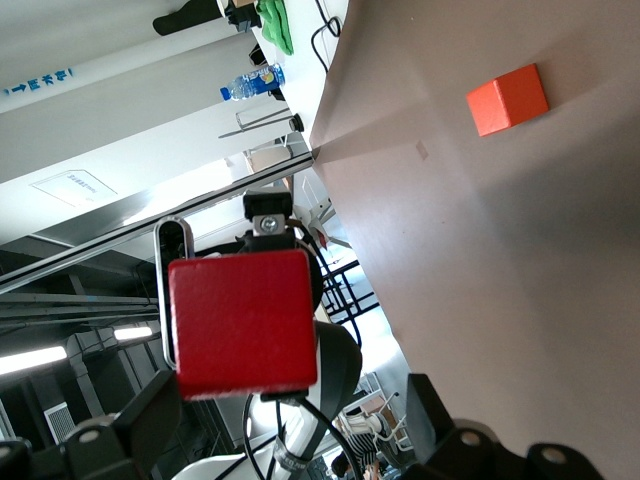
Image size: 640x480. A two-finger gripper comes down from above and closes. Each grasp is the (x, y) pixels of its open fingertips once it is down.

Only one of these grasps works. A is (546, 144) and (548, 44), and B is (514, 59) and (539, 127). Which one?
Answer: B

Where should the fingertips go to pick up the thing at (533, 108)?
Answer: [[500, 66], [521, 133]]

